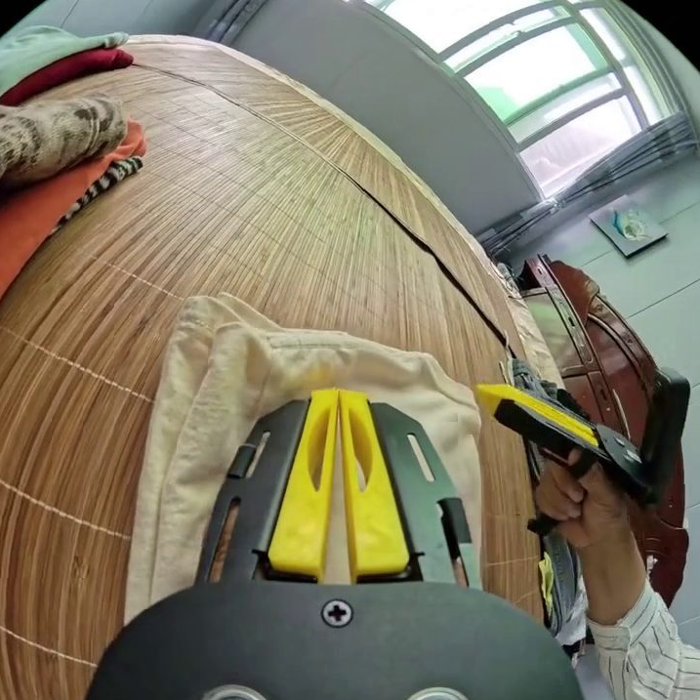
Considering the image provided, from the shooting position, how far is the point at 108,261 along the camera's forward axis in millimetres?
149

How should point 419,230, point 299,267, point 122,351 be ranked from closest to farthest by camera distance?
point 122,351, point 299,267, point 419,230

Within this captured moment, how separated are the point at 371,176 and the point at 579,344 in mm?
1541

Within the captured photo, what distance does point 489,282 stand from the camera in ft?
4.050

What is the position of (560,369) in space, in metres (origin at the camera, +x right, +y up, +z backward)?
(1.229, -0.063, -1.346)

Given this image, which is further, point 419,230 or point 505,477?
point 419,230

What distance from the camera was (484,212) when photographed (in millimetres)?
2123

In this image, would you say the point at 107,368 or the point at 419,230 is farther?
the point at 419,230

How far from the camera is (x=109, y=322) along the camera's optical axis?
0.134 metres

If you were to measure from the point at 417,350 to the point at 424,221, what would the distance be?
0.629m

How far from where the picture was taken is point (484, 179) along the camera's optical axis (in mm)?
1896

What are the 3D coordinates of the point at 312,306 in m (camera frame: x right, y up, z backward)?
(-0.036, 0.044, -0.272)

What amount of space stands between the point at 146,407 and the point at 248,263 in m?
0.159

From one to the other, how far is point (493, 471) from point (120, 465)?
49.1cm

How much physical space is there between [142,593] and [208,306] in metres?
0.164

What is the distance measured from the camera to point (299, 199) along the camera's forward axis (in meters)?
0.366

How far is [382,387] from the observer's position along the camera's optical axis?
24.0 centimetres

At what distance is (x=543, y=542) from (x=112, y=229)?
2.894ft

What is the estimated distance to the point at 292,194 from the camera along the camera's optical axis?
1.184 ft

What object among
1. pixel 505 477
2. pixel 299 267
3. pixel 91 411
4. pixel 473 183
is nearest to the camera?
pixel 91 411

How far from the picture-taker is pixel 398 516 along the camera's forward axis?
66 mm

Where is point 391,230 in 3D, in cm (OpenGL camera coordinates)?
(8.7, 25.2, -55.9)
